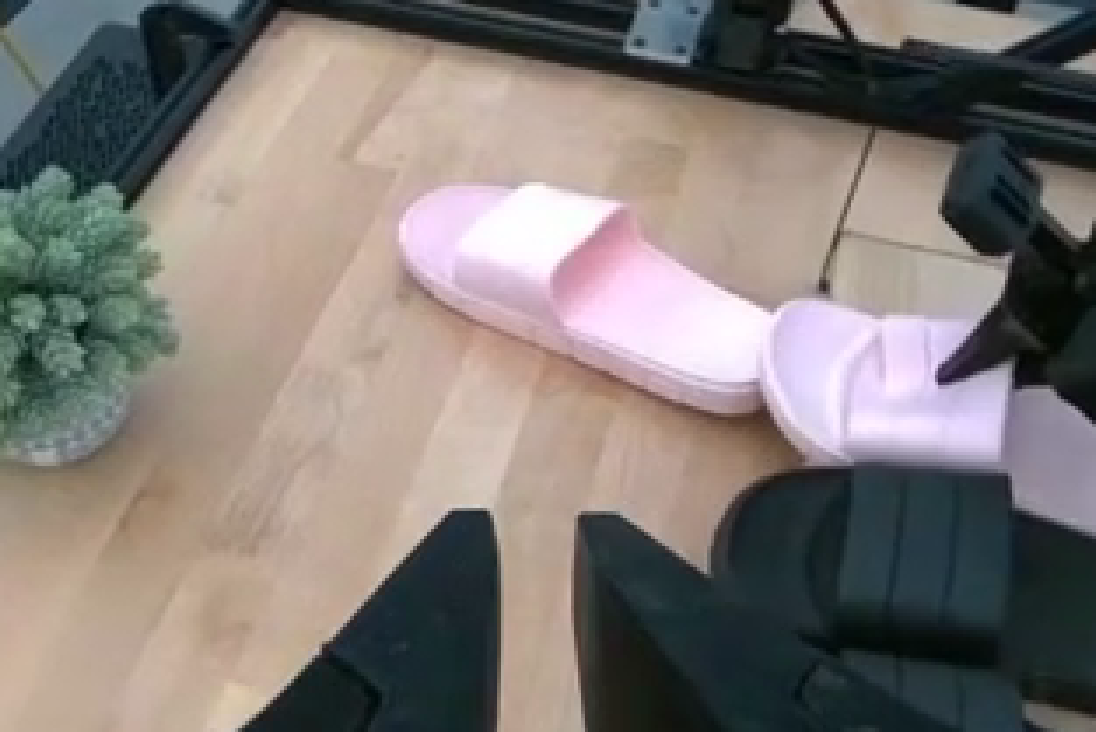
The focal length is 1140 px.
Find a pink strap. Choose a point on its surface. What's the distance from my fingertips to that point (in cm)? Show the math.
Where the fingertips would meet: pixel (548, 573), depth ~ 11.0 cm
Pink strap: pixel (548, 222), depth ~ 67.6 cm
Forward = object depth - fingertip depth = 67.6 - 11.0 = 56.6 cm
Right of the fingertips ~ 5.2 cm
Down from the fingertips ~ -11.0 cm
Distance = sqrt(forward**2 + right**2 + down**2) = sqrt(56.6**2 + 5.2**2 + (-11.0)**2) = 57.9 cm
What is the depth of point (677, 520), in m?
0.61
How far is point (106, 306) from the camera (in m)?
0.57
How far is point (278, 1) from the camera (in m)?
0.90
